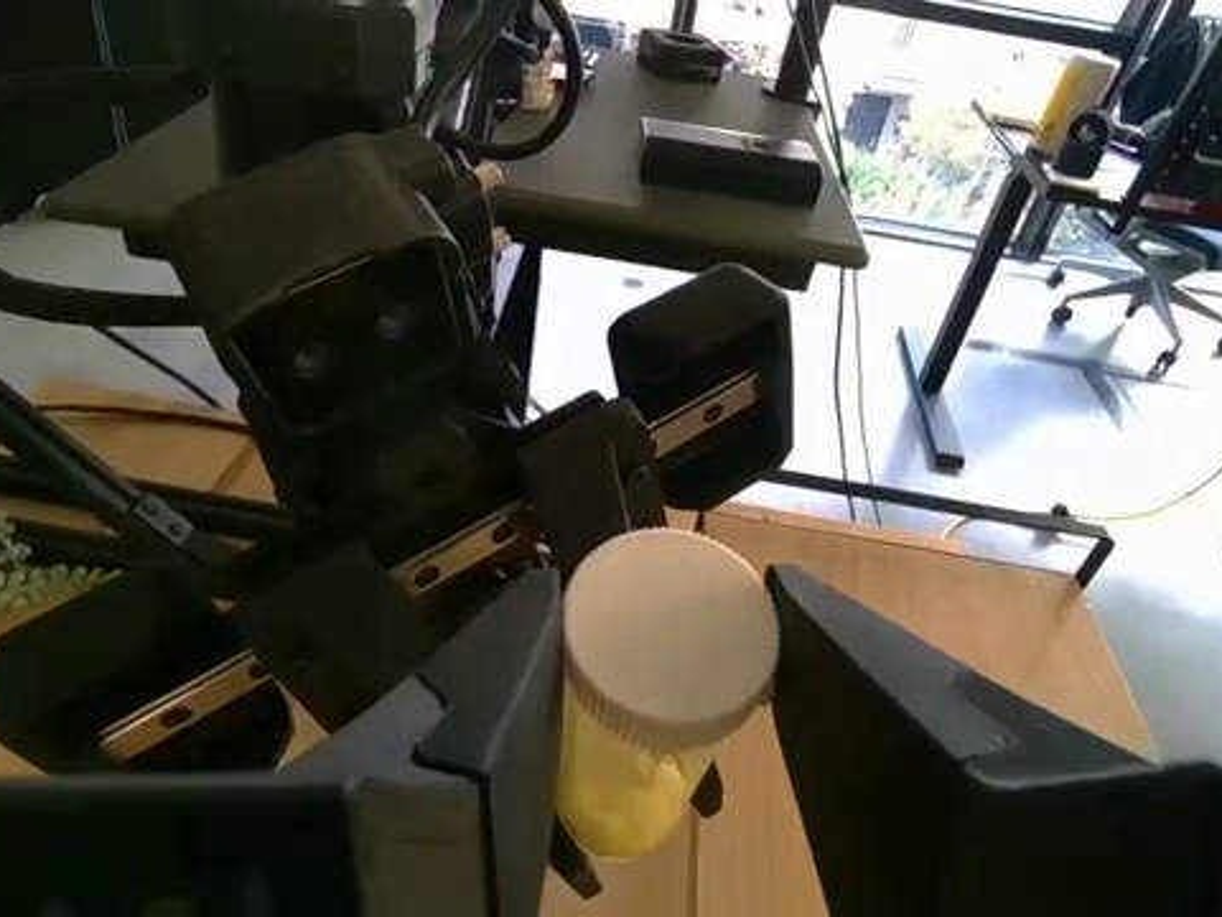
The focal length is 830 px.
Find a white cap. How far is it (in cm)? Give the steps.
Location: (670, 615)
Edge pixels: (670, 531), (670, 750)
Apparent size = 750 − 531 = 219 px
Actual size ≈ 2.6 cm
Distance from the camera = focal length × actual size ÷ apparent size = 830 × 2.6 ÷ 219 = 9.9 cm
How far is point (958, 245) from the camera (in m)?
3.452
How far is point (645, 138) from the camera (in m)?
0.796
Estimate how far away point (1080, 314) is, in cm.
312.1
